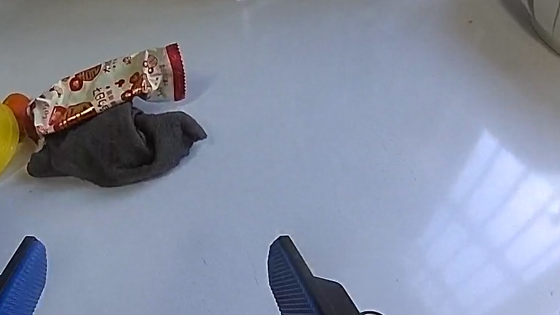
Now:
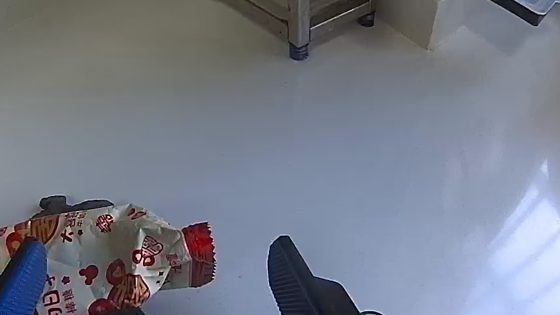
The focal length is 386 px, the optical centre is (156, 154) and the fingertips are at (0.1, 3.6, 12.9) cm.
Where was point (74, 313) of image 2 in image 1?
[113, 100]
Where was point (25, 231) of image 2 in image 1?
[81, 75]
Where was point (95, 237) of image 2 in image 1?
[122, 67]
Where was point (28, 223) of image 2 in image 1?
[83, 72]
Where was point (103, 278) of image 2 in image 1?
[128, 82]
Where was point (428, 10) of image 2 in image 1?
out of view
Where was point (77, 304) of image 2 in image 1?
[114, 95]
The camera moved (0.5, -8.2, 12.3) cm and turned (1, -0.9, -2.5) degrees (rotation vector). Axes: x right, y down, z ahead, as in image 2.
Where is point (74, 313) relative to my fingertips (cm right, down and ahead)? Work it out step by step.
Same point in image 1: (113, 100)
Lens distortion: noticeable, but triangulation still works here
Without the rotation = (113, 100) rotated by (-1, 0.9, 2.5) degrees = (121, 105)
Parallax in y = 105 - 313 = -208 px
Pixels from centre = 105 - 154 = -49 px
Depth = (focal length · move down - pixels from centre · move ahead) / parallax = (386 · (-8.2) - (-49) · 12.3) / (-208) = (-3165.2 - (-602.7)) / (-208) = -2562.5 / (-208) = 12.3 cm
Right of the camera ≈ -2.9 cm
Down from the camera ≈ 5.5 cm
Offset = (right, down, depth) - fingertips = (-2.9, 5.5, 12.3) - (0.1, 3.6, 12.9) = (-3.0, 1.9, -0.6) cm
Between the fingers? maybe
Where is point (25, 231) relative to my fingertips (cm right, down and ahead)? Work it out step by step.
Same point in image 1: (81, 75)
Lens distortion: small
Without the rotation = (81, 75) rotated by (-1, 0.9, 2.5) degrees = (91, 79)
Parallax in y = 79 - 231 = -152 px
Pixels from centre = 79 - 154 = -75 px
Depth = (focal length · move down - pixels from centre · move ahead) / parallax = (386 · (-8.2) - (-75) · 12.3) / (-152) = (-3165.2 - (-922.5)) / (-152) = -2242.7 / (-152) = 14.8 cm
Right of the camera ≈ -5.3 cm
Down from the camera ≈ 3.1 cm
Offset = (right, down, depth) - fingertips = (-5.3, 3.1, 14.8) - (0.1, 3.6, 12.9) = (-5.4, -0.5, 1.9) cm
Between the fingers? no
